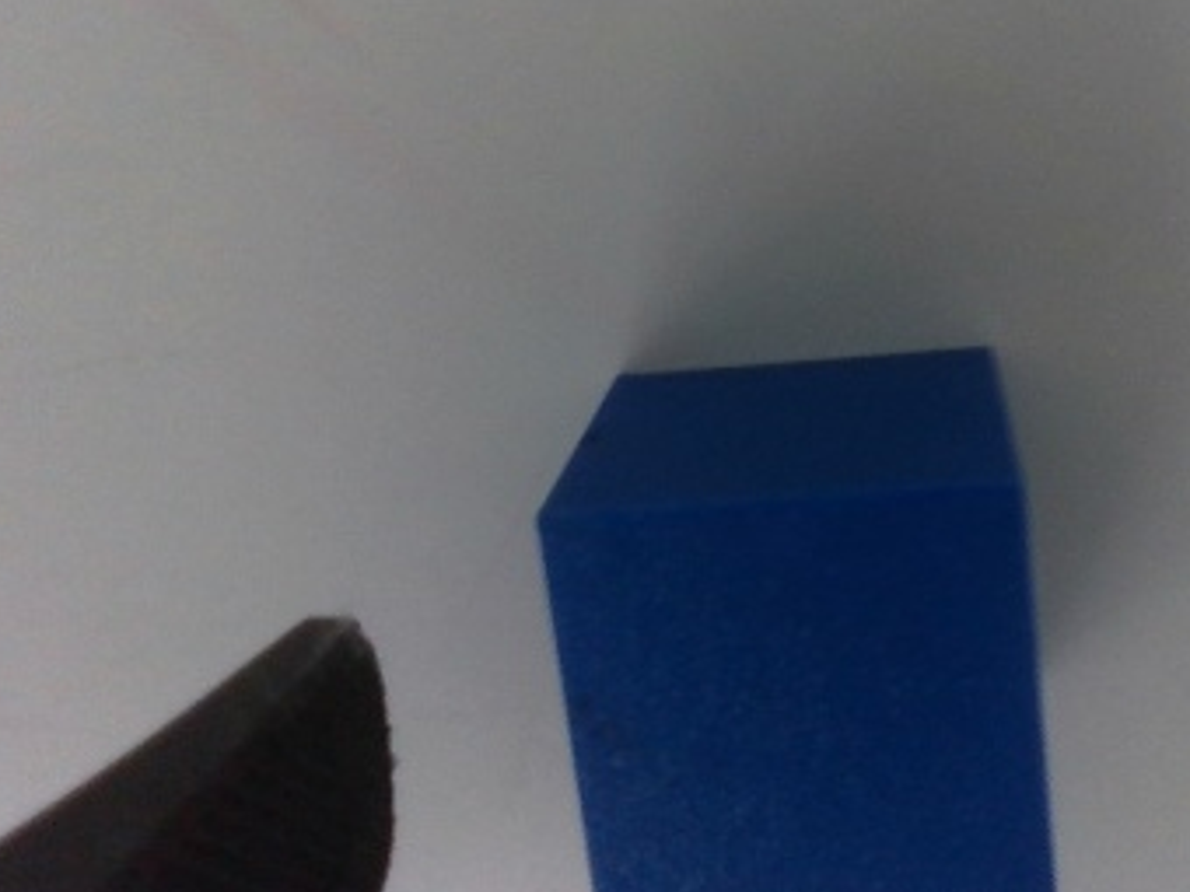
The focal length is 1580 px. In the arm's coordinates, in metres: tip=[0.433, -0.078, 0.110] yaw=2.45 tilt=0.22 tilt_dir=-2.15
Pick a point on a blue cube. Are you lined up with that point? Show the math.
Blue cube: pixel (789, 571)
Where the gripper would land: (851, 590)
Error right in the picture ≈ -0.006 m
Error up in the picture ≈ 0.001 m
Picture right, in the arm's axes = (cos(yaw), sin(yaw)) = (cos(2.45), sin(2.45)) = (-0.770, 0.638)
Picture up, in the arm's axes = (-sin(yaw), cos(yaw)) = (-0.638, -0.770)
Move = error right × picture right + error up × picture up = -0.006 × (-0.770, 0.638) + 0.001 × (-0.638, -0.770) = (0.004, -0.005) m
New position = tip + move = (0.433, -0.078) + (0.004, -0.005) = (0.437, -0.083) m
Distance to move = √(0.004² + (-0.005)²) = 0.006 m
Lined up (within 0.02 m)? 0.006 < 0.02, so yes
